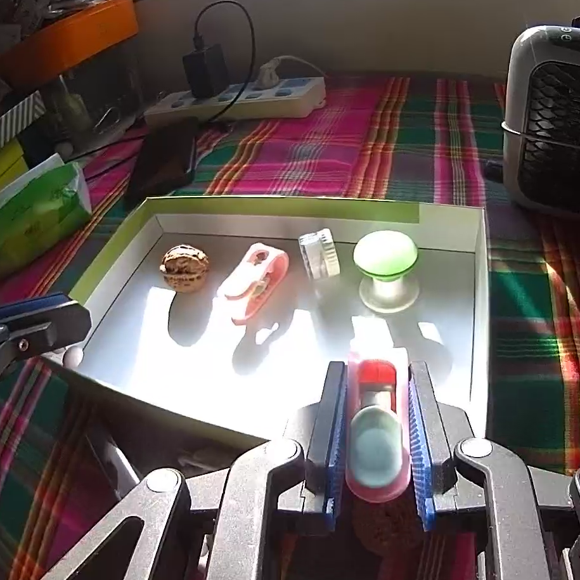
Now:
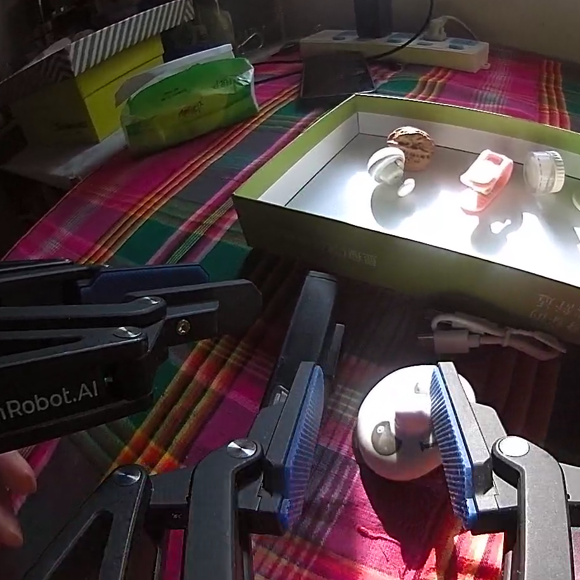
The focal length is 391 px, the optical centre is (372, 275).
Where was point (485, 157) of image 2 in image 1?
[249, 257]
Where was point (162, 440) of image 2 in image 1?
[32, 553]
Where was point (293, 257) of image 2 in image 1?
[91, 395]
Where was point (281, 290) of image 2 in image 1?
[87, 425]
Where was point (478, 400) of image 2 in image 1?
hidden
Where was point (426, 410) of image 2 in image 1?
hidden
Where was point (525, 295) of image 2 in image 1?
[237, 442]
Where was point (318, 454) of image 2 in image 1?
hidden
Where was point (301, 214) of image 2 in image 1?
[71, 371]
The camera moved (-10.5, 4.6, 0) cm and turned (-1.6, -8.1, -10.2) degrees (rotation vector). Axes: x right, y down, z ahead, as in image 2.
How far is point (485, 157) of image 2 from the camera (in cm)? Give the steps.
Same point in image 1: (249, 257)
Lens distortion: too large to triangulate
Estimated depth ≈ 22.7 cm
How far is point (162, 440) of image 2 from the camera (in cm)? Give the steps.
Same point in image 1: (32, 553)
Lens distortion: too large to triangulate
Estimated depth ≈ 13.8 cm
